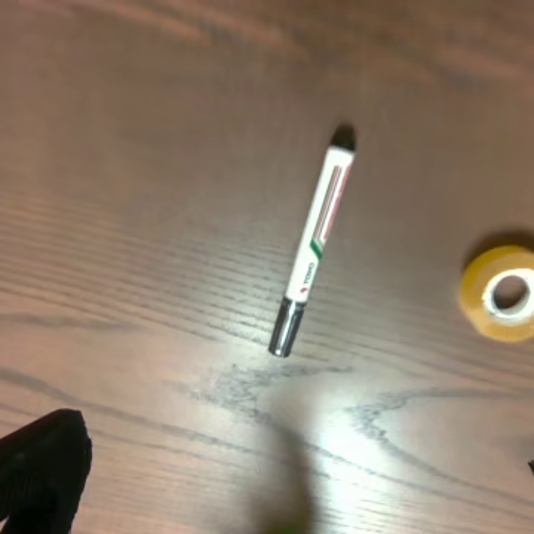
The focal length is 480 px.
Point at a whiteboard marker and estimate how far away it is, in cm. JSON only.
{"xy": [338, 160], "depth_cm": 26.9}
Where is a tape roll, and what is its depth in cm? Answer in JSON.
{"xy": [513, 324], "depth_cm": 28.4}
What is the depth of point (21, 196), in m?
0.296
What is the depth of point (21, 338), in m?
0.319
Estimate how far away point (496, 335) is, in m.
0.285
